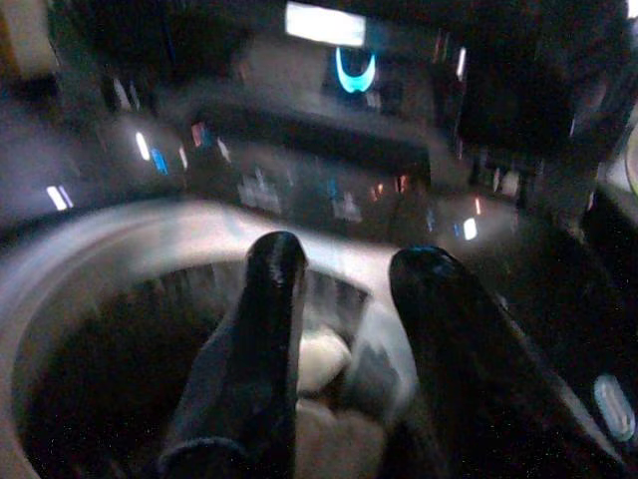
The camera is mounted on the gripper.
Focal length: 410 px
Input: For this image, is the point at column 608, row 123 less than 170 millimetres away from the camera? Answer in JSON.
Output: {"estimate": false}
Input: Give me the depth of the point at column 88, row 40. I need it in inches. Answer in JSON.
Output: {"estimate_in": 14}
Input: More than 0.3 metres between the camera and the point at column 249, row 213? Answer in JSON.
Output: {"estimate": true}
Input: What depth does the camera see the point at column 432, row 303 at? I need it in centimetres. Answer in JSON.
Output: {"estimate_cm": 8}
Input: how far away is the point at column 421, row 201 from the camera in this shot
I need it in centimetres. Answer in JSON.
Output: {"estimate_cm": 36}
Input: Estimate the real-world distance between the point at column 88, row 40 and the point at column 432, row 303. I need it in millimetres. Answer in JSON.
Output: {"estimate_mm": 394}
